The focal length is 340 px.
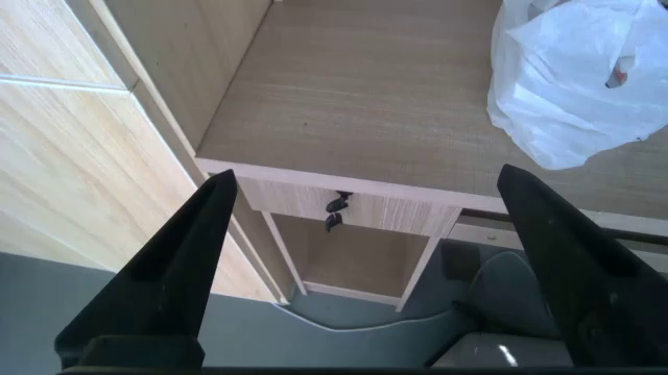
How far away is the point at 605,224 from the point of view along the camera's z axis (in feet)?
1.190

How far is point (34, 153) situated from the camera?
0.417 metres

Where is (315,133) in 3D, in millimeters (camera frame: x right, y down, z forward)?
(-21, -71, 409)

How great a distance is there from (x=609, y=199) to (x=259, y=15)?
0.505 metres

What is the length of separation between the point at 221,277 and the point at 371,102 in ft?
1.868

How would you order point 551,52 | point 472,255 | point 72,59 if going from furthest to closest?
1. point 472,255
2. point 551,52
3. point 72,59

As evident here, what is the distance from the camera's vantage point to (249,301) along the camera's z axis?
1.023 metres

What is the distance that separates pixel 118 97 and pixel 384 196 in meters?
0.296

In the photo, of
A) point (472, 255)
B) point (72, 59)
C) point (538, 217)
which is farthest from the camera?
point (472, 255)

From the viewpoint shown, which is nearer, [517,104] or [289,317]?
[517,104]

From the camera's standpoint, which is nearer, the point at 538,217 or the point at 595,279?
the point at 595,279

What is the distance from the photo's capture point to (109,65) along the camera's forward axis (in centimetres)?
27.6

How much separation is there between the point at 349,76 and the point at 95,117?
294 millimetres

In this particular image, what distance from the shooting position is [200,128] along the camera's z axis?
0.403 meters

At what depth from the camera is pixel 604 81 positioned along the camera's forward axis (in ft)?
0.981

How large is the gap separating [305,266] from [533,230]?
857 mm

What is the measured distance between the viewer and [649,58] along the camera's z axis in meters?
0.285

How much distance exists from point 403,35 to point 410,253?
499mm

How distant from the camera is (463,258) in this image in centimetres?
106.2

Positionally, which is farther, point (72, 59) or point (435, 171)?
point (435, 171)

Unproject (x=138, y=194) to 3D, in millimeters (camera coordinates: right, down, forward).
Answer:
(-271, 1, 472)

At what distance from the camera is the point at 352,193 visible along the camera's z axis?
41.8 centimetres

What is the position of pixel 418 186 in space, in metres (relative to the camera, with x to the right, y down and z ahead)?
(0.091, -0.007, 0.369)
